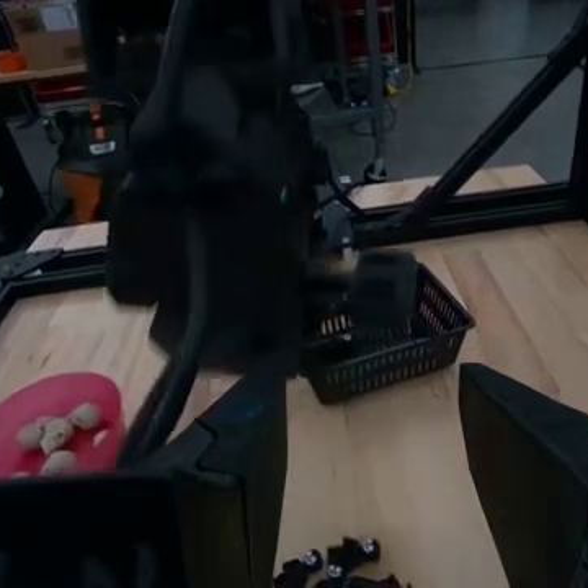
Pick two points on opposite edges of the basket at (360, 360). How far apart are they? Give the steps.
Real size: about 15.2 cm
Edges: (312, 383), (458, 300)
Size in the image = sqrt((458 - 312)^2 + (383 - 300)^2) = 168 px
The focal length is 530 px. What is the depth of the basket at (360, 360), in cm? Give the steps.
Distance = focal length * real size / size in the image = 530 * 15.2 / 168 = 48.0 cm
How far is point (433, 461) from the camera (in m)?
0.404
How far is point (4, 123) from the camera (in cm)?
259.7
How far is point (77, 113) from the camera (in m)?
2.450
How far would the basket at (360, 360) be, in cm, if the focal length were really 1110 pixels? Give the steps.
Distance = focal length * real size / size in the image = 1110 * 15.2 / 168 = 100.4 cm
